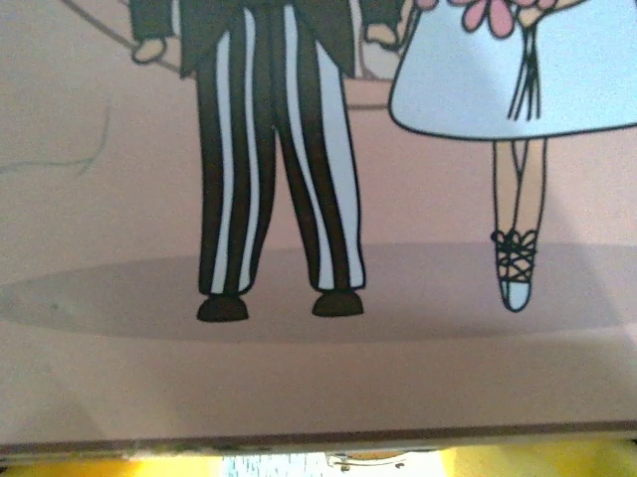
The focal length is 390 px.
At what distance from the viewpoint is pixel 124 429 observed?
0.193 feet

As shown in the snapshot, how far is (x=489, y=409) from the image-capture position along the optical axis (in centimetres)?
5.8

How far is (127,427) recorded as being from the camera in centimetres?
5.9

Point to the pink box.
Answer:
[100, 348]

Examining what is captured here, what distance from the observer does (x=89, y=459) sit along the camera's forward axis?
59 millimetres
